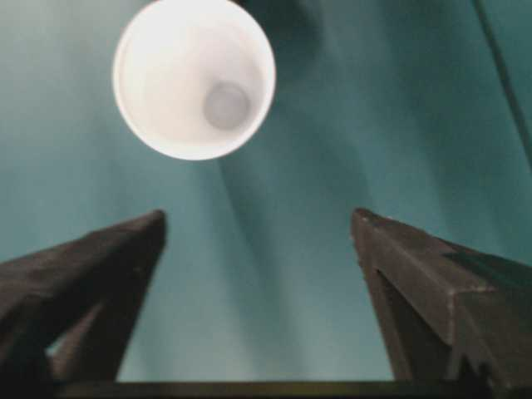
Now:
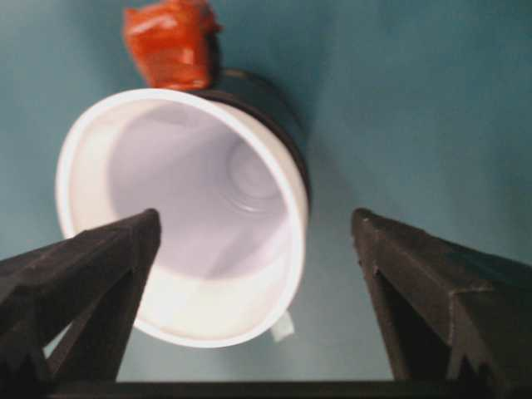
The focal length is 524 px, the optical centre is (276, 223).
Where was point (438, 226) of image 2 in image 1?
[369, 21]
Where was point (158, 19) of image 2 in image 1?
out of view
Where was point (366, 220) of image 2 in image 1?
on the gripper
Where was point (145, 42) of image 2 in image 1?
out of view
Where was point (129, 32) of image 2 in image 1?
out of view
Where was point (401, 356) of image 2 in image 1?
on the gripper
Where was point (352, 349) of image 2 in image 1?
[309, 144]
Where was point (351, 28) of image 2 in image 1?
out of view
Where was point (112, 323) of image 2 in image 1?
on the gripper
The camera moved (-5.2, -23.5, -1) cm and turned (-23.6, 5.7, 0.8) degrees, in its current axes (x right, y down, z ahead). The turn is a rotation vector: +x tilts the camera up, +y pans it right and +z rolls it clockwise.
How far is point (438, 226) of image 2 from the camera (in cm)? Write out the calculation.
In image 1: (369, 21)
Lens distortion: small
With the camera's turn undone = (369, 21) rotated by (23.6, -5.7, -0.8) degrees = (330, -290)
Parallax in y = -290 - 226 = -516 px
Pixels from centre = -290 - 223 = -513 px
Depth = (focal length * move down - pixels from centre * move ahead) / parallax = (524 * (-23.5) - (-513) * (-1)) / (-516) = (-12314 - 513) / (-516) = -12827 / (-516) = 24.9 cm
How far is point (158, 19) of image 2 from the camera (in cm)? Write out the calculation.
In image 1: out of view, so can't triangulate
Depth by eye: about 14.7 cm
